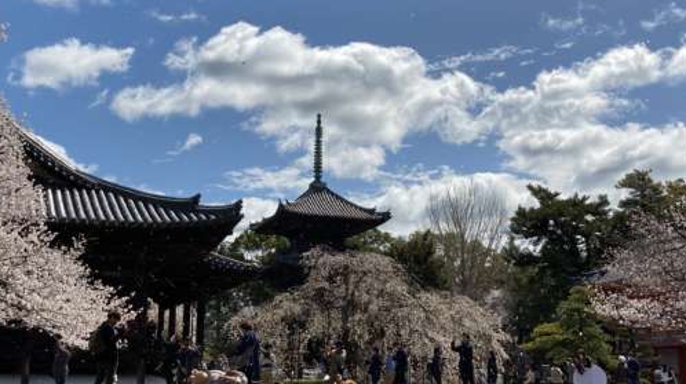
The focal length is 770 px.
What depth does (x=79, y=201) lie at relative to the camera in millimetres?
20670

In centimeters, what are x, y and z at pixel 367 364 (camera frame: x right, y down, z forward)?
(88, 629, 2843)

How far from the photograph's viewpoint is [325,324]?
28.4m

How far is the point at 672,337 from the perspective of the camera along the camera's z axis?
3710 cm

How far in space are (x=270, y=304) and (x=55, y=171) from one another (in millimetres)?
11358

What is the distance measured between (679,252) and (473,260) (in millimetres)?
23423

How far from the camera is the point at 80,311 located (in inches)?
635

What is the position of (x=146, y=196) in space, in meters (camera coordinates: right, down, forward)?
(-5.59, 0.12, 21.86)

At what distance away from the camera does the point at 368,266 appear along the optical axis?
93.1 ft

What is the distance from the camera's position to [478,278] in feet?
143

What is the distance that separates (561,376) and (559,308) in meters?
4.42

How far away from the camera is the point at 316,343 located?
2941 centimetres

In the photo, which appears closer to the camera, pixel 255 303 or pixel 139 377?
pixel 139 377

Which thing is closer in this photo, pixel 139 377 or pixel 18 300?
pixel 18 300

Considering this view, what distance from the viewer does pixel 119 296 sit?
2039cm

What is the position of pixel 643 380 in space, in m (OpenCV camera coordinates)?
(13.20, 8.27, 34.30)

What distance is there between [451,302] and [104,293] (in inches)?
582

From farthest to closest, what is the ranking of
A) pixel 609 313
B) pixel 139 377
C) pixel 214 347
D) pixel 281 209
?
pixel 214 347 → pixel 281 209 → pixel 609 313 → pixel 139 377

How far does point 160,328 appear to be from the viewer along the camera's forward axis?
22115mm

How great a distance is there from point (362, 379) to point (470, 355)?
10917mm

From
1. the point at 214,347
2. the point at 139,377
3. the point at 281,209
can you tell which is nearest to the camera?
the point at 139,377

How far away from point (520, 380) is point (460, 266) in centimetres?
692

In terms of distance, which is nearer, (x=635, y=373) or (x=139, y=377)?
(x=139, y=377)
